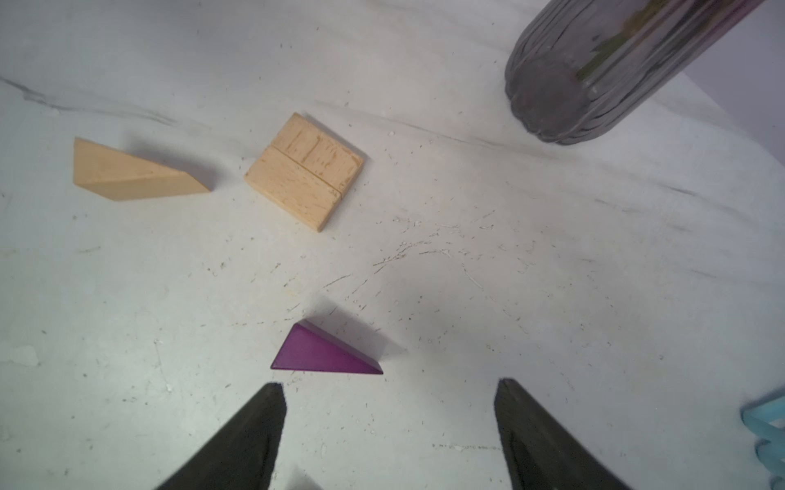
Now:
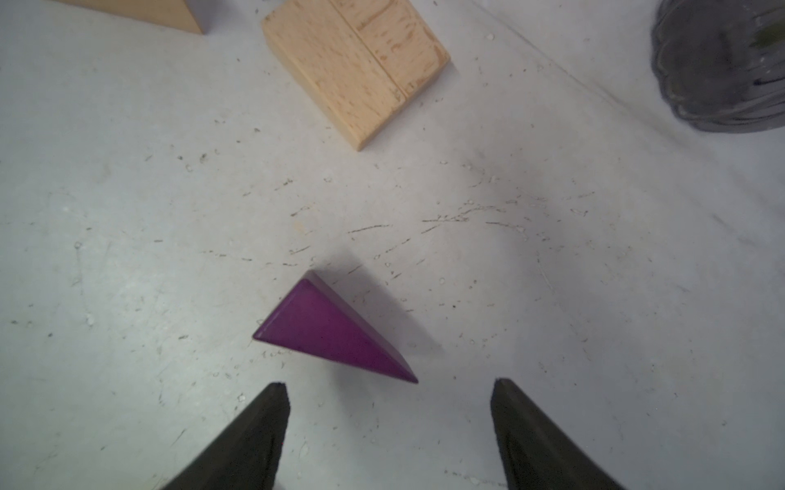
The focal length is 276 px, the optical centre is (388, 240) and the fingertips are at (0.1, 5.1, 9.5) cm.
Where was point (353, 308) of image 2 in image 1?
[337, 337]
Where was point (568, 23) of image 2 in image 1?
[443, 107]
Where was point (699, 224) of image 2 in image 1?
[586, 208]
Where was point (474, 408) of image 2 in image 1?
[444, 391]
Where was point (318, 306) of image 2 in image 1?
[308, 339]
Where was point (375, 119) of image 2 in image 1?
[323, 212]
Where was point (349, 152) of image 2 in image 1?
[313, 234]
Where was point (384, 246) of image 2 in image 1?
[350, 290]
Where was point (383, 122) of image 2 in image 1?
[329, 211]
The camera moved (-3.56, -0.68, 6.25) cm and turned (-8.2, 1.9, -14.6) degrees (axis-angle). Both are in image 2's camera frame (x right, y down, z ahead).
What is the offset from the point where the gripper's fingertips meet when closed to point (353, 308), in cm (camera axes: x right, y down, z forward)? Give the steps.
In image 1: (337, 337)
Lens distortion: small
Corrected for the turn = (337, 337) rotated by (8.2, -1.9, 14.6) degrees = (312, 279)
Disparity in x = 312 - 353 = -41 px
Pixels from centre = 312 - 388 = -76 px
Depth = (focal length * move right - pixels from centre * move ahead) / disparity = (276 * (-3.56) - (-76) * 6.25) / (-41) = (-982.56 - (-475)) / (-41) = -507.56 / (-41) = 12.4 cm
Right of the camera ~ -1.6 cm
Down from the camera ~ 2.8 cm
From the fingertips = (right, down, depth) - fingertips = (-1.6, 2.8, 12.4) - (0.1, 5.1, 9.5) = (-1.7, -2.3, 2.9) cm
Is that point where the fingertips would close? no
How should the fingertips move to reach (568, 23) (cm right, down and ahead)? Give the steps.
In image 1: (443, 107)
Lens distortion: small
Corrected for the turn = (443, 107) rotated by (8.2, -1.9, 14.6) degrees = (477, 75)
Disparity in x = 477 - 568 = -91 px
Pixels from centre = 477 - 388 = 89 px
Depth = (focal length * move right - pixels from centre * move ahead) / disparity = (276 * (-3.56) - 89 * 6.25) / (-91) = (-982.56 - 556.25) / (-91) = -1538.81 / (-91) = 16.9 cm
Right of the camera ~ 11.1 cm
Down from the camera ~ -12.5 cm
From the fingertips = (right, down, depth) - fingertips = (11.1, -12.5, 16.9) - (0.1, 5.1, 9.5) = (11.0, -17.6, 7.4) cm
Is that point where the fingertips would close? no
